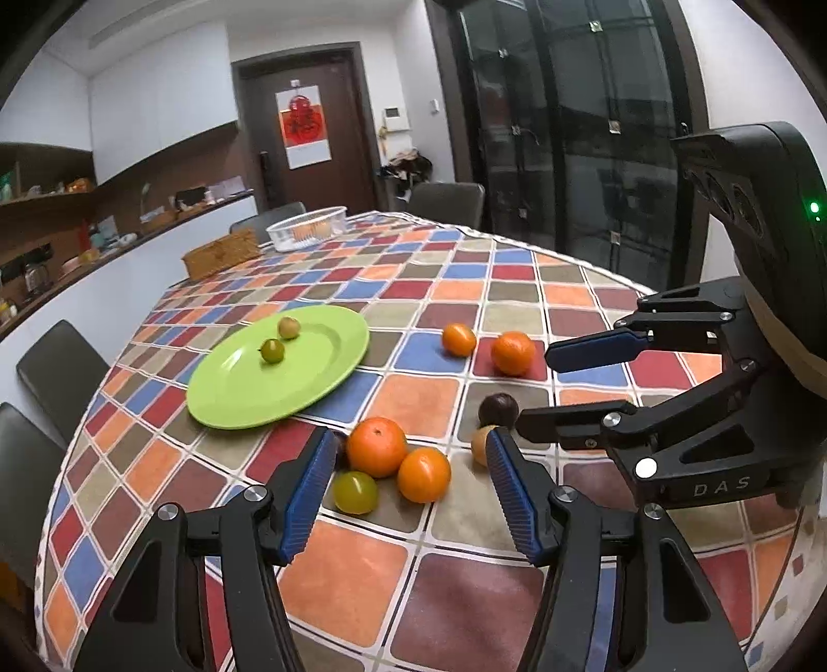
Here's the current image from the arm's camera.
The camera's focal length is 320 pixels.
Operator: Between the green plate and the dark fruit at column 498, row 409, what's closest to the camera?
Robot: The dark fruit
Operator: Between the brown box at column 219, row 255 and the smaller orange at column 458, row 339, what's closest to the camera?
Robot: The smaller orange
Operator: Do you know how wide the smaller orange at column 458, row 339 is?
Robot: Approx. 33mm
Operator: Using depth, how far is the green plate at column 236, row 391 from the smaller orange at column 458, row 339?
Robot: Approx. 237mm
